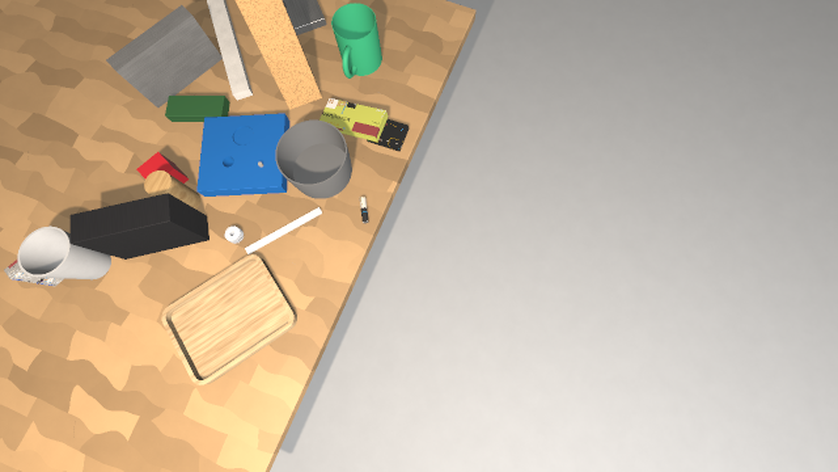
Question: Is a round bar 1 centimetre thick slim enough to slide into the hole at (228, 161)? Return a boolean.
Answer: True

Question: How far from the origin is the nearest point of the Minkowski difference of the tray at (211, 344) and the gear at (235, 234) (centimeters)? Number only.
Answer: 3

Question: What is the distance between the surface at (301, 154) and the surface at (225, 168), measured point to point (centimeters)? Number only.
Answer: 13

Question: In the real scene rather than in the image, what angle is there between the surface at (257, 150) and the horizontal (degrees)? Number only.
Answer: 1

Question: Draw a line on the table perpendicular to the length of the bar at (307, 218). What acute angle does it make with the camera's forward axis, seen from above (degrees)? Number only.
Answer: 31

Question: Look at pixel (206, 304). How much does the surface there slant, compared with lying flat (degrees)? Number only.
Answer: 0

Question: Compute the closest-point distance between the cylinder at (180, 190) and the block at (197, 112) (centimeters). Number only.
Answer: 13

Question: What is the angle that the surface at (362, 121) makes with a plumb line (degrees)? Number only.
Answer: 81

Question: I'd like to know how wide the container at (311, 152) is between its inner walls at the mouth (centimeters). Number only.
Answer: 11

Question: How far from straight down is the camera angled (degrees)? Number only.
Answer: 15

